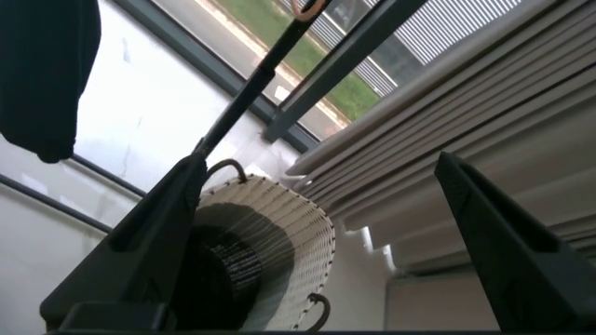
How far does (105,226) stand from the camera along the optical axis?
923mm

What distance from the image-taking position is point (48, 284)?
2.613 feet

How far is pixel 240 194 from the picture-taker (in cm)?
76.1

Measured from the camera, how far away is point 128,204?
0.978 meters

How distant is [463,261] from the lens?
1.267 metres
